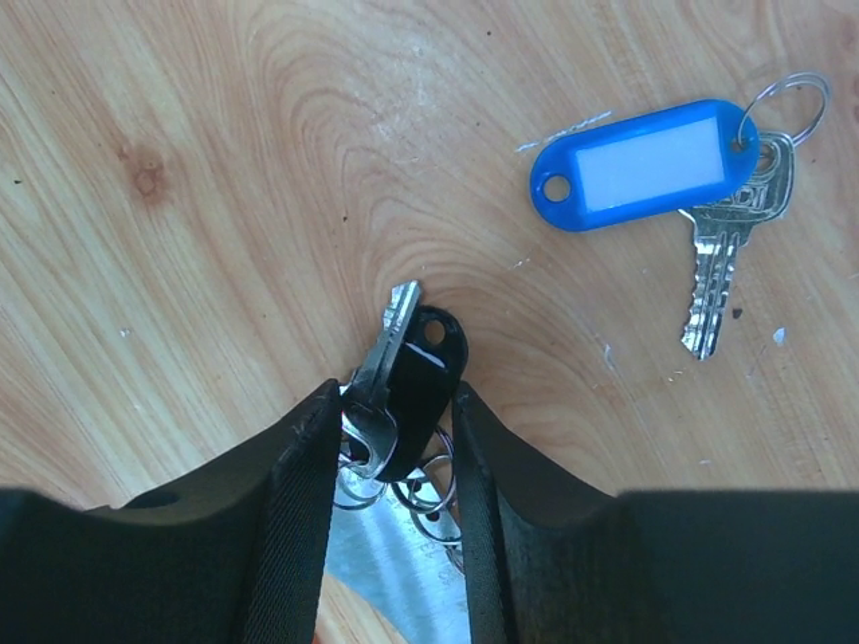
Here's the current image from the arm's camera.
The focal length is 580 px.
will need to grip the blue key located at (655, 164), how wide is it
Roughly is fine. 2 cm
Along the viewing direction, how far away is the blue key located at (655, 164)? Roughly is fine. 13 cm
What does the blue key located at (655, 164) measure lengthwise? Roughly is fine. 5 cm
